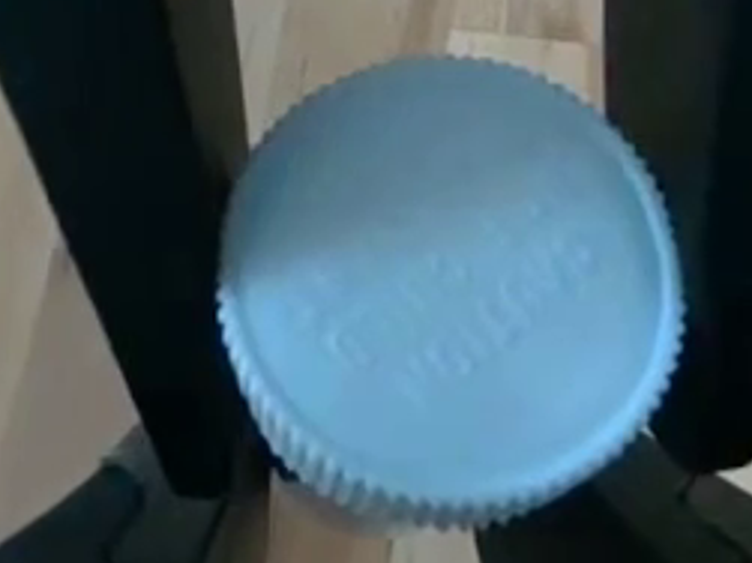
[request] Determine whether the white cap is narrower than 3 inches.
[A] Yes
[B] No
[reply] A
